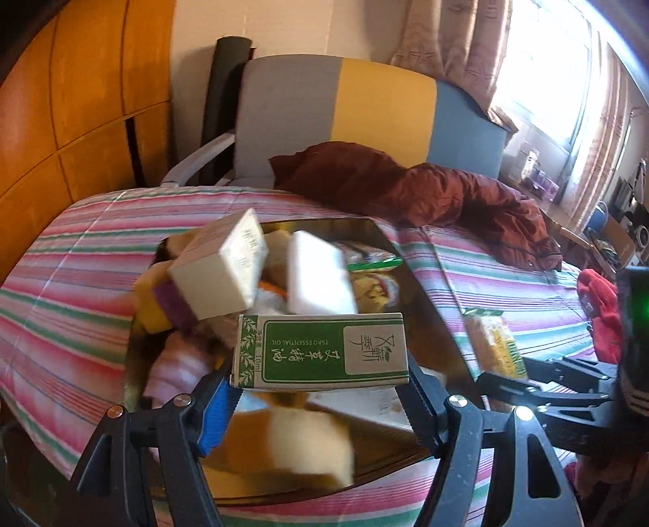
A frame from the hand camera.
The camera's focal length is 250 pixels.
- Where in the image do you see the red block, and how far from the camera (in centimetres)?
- I can't spot any red block.
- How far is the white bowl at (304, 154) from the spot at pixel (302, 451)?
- I can't see the white bowl here.
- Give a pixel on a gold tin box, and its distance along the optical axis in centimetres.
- (367, 232), 32.3 centimeters
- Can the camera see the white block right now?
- yep
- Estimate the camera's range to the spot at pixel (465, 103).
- 67.1 centimeters
